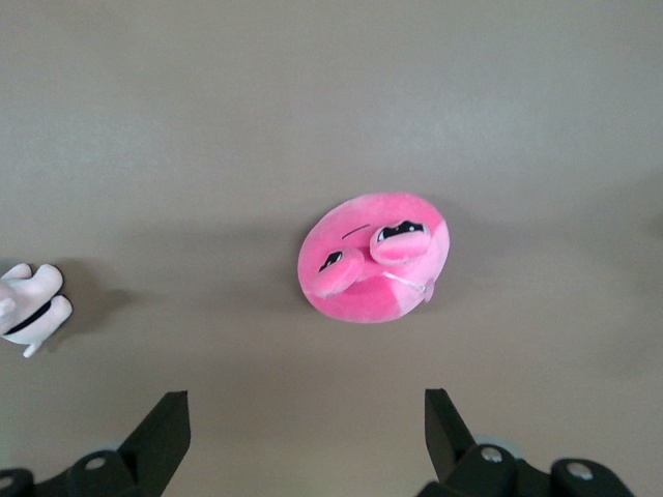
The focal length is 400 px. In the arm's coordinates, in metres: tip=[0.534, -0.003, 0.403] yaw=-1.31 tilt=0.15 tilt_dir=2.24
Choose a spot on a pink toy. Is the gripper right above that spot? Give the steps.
Pink toy: at (374, 256)
Where the gripper would land: (353, 270)
Offset right in the image ~ 0.020 m
Offset up in the image ~ 0.013 m
Image right, in the arm's axes = (cos(yaw), sin(yaw)) = (cos(-1.31), sin(-1.31)) = (0.258, -0.966)
Image up, in the arm's axes = (-sin(yaw), cos(yaw)) = (0.966, 0.258)
Move = offset right * image right + offset up * image up = 0.020 * (0.258, -0.966) + 0.013 * (0.966, 0.258) = (0.018, -0.016) m
Target = tip + move = (0.534, -0.003) + (0.018, -0.016) = (0.552, -0.019) m
Distance to move = sqrt(0.018**2 + (-0.016)**2) = 0.024 m
Lined up (within 0.02 m)? 0.024 >= 0.02, so no
